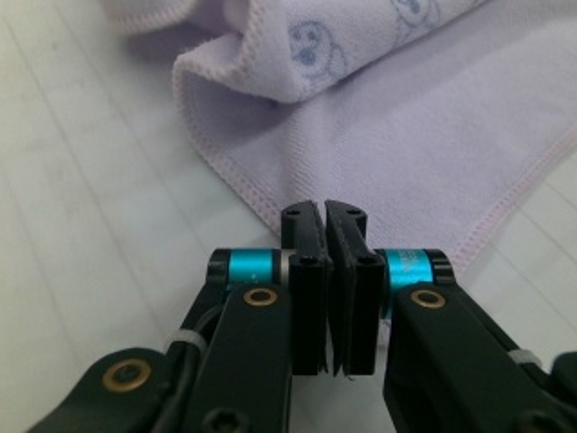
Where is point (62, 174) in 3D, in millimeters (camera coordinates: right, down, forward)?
(-71, -13, 121)

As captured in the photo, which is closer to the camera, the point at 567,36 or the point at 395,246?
the point at 395,246

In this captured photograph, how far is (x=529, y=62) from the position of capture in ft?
0.612

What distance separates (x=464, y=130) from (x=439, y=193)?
0.037m

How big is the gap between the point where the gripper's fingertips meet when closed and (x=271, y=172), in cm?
2.8

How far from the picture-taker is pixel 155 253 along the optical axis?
111 millimetres

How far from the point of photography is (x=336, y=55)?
14.0 cm

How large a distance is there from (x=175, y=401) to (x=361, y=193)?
0.082 meters

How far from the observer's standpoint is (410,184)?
13.7cm

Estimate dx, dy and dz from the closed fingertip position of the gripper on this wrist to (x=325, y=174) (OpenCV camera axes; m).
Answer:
(0.004, -0.020, 0.005)

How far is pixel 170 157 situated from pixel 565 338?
0.435 feet

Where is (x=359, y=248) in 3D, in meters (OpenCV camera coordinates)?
(0.014, 0.006, 0.078)

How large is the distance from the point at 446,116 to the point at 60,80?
149mm

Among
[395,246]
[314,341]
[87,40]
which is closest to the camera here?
[314,341]

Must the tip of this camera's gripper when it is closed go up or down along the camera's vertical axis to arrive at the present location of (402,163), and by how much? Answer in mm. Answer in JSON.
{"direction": "up", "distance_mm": 27}

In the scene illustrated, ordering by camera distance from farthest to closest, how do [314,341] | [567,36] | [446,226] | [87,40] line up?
[567,36], [87,40], [446,226], [314,341]

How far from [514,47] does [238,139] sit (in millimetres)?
149

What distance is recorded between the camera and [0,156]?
0.121 meters

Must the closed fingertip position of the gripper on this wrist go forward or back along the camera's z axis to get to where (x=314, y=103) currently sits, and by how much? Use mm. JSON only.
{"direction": "forward", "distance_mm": 31}

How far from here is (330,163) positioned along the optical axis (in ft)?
0.423

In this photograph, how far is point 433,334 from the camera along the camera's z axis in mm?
62

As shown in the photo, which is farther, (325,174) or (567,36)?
(567,36)

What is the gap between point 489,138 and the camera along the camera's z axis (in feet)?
0.511

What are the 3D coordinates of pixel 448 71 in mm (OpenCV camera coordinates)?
(70, -64, 173)

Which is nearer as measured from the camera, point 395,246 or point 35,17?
point 395,246

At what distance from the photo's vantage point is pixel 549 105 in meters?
0.172

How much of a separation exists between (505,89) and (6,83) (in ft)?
0.658
